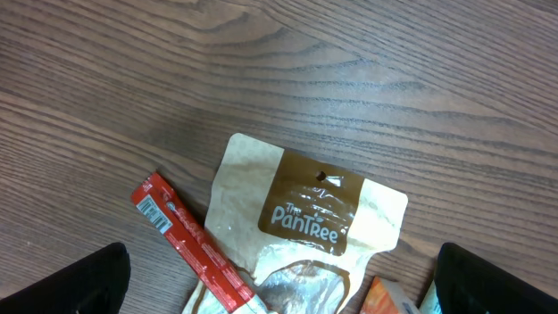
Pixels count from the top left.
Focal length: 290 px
### Where along the depth axis is the surface at 144,26, counting from the camera?
217 mm

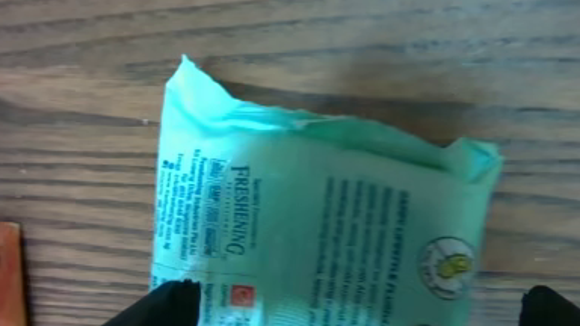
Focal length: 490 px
### Where along the depth axis is the surface at 126,144, counting from the camera?
139 mm

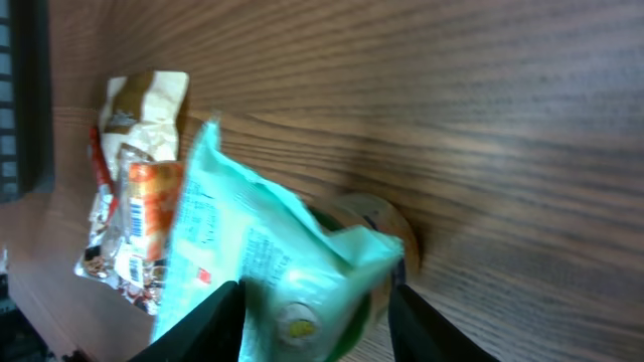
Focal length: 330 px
### Where along the depth axis is the surface at 477,165, counting from the camera?
154 mm

